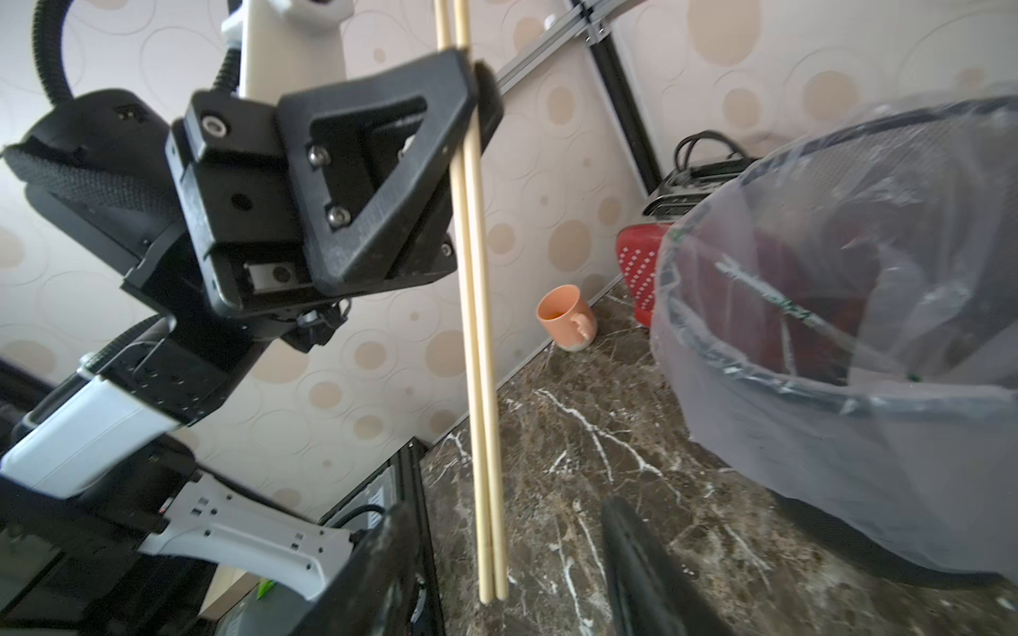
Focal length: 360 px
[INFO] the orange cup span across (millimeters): 86
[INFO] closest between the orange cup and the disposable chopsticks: disposable chopsticks
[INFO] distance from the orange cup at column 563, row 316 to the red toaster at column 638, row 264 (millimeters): 154
